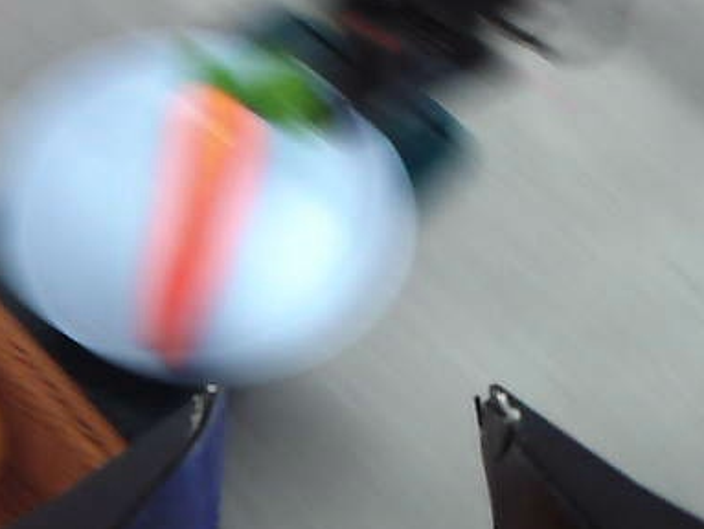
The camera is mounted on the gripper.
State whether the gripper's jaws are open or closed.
The gripper's jaws are open.
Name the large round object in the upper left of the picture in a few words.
A white plate or dish
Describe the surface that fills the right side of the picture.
It is a plain, light grey surface, blurred by motion.
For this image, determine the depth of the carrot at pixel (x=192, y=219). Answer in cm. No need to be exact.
It's roughly 44 centimeters from the lens.
